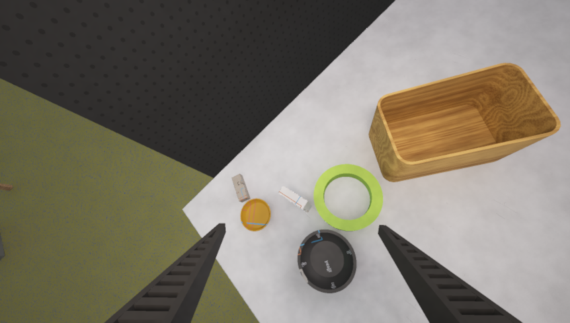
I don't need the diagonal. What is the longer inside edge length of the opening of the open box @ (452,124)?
6.9 inches
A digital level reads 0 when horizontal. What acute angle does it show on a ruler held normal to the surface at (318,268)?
89 deg
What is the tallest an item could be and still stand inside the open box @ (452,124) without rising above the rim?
3.7 inches
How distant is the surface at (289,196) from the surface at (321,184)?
2.6 inches
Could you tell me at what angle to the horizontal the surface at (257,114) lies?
90 deg
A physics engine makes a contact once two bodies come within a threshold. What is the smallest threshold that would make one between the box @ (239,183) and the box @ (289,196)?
2.8 inches
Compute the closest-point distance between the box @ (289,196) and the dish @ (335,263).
1.3 inches
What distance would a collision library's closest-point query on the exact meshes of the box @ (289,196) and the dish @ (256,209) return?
1.2 inches
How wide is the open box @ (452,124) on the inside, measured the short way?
4.0 inches
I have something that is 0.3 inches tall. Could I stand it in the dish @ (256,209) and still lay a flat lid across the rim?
yes
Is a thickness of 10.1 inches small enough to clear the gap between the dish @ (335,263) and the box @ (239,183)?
no
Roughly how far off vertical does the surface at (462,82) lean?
0 deg
